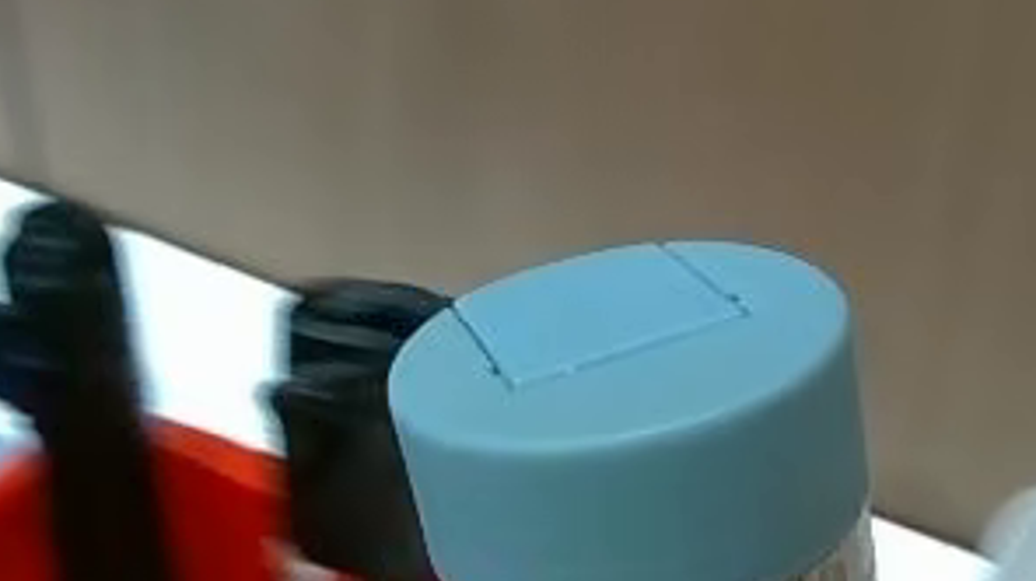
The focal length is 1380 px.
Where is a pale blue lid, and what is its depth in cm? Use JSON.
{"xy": [624, 421], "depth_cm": 12.0}
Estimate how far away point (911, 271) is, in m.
0.483
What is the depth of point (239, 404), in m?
0.575
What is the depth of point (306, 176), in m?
0.603
